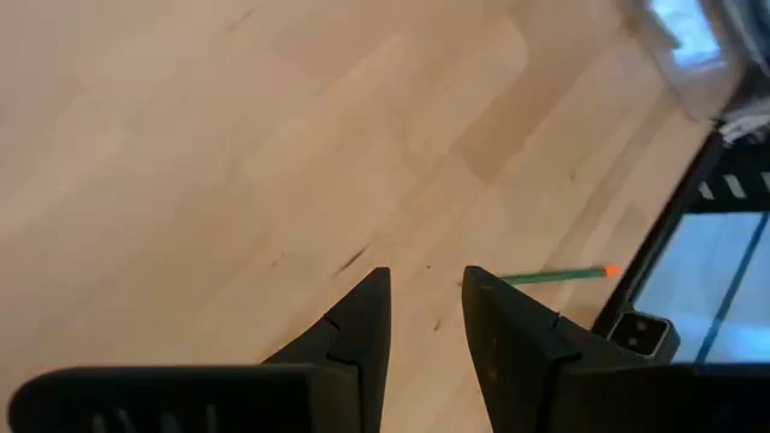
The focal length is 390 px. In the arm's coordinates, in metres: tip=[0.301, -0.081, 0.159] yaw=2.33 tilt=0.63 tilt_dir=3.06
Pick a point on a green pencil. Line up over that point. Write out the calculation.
Green pencil: at (603, 271)
Spot straight below the gripper: (284, 262)
Error right in the image ~ 0.310 m
Error up in the image ~ -0.016 m
Image right, in the arm's axes = (cos(yaw), sin(yaw)) = (cos(2.33), sin(2.33)) = (-0.688, 0.725)
Image up, in the arm's axes = (-sin(yaw), cos(yaw)) = (-0.725, -0.688)
Move = error right * image right + error up * image up = 0.310 * (-0.688, 0.725) + (-0.016) * (-0.725, -0.688) = (-0.202, 0.236) m
New position = tip + move = (0.301, -0.081) + (-0.202, 0.236) = (0.099, 0.155) m
Length of the move = sqrt((-0.202)**2 + 0.236**2) = 0.311 m
Lined up before the move (within 0.02 m)? 0.311 >= 0.02, so no
